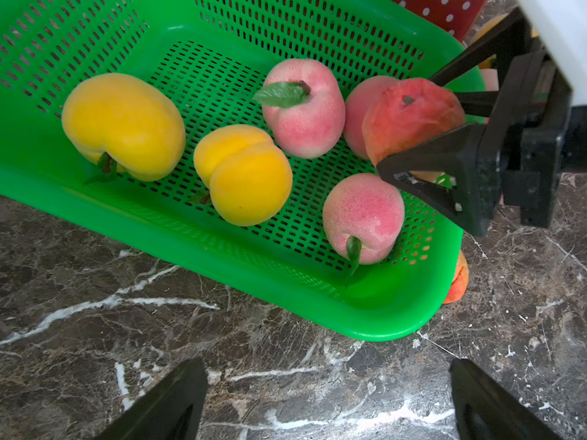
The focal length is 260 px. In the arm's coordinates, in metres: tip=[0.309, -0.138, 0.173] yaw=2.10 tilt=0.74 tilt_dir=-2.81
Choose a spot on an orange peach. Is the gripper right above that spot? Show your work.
Orange peach: pixel (365, 93)
Going straight down, the gripper lands at: (296, 325)
Gap right in the picture ≈ 0.054 m
Gap up in the picture ≈ 0.197 m
Picture right, in the arm's axes = (cos(yaw), sin(yaw)) = (cos(2.10), sin(2.10)) = (-0.505, 0.863)
Picture up, in the arm's axes = (-sin(yaw), cos(yaw)) = (-0.863, -0.505)
Move = gap right × picture right + gap up × picture up = 0.054 × (-0.505, 0.863) + 0.197 × (-0.863, -0.505) = (-0.197, -0.053) m
New position = tip + move = (0.309, -0.138) + (-0.197, -0.053) = (0.112, -0.191) m
Distance to move = √((-0.197)² + (-0.053)²) = 0.204 m
Lined up (within 0.02 m)? 0.204 ≥ 0.02, so no
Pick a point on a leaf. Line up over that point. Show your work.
Leaf: pixel (284, 95)
Going straight down, the gripper lands at: (296, 325)
Gap right in the picture ≈ -0.021 m
Gap up in the picture ≈ 0.179 m
Picture right, in the arm's axes = (cos(yaw), sin(yaw)) = (cos(2.10), sin(2.10)) = (-0.505, 0.863)
Picture up, in the arm's axes = (-sin(yaw), cos(yaw)) = (-0.863, -0.505)
Move = gap right × picture right + gap up × picture up = -0.021 × (-0.505, 0.863) + 0.179 × (-0.863, -0.505) = (-0.144, -0.109) m
New position = tip + move = (0.309, -0.138) + (-0.144, -0.109) = (0.165, -0.247) m
Distance to move = √((-0.144)² + (-0.109)²) = 0.181 m
Lined up before moving (within 0.02 m)? 0.181 ≥ 0.02, so no
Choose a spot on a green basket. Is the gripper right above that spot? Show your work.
Green basket: pixel (204, 49)
Going straight down, the gripper lands at: (296, 325)
Gap right in the picture ≈ -0.115 m
Gap up in the picture ≈ 0.285 m
Picture right, in the arm's axes = (cos(yaw), sin(yaw)) = (cos(2.10), sin(2.10)) = (-0.505, 0.863)
Picture up, in the arm's axes = (-sin(yaw), cos(yaw)) = (-0.863, -0.505)
Move = gap right × picture right + gap up × picture up = -0.115 × (-0.505, 0.863) + 0.285 × (-0.863, -0.505) = (-0.188, -0.243) m
New position = tip + move = (0.309, -0.138) + (-0.188, -0.243) = (0.121, -0.381) m
Distance to move = √((-0.188)² + (-0.243)²) = 0.307 m
Lined up (within 0.02 m)? 0.307 ≥ 0.02, so no
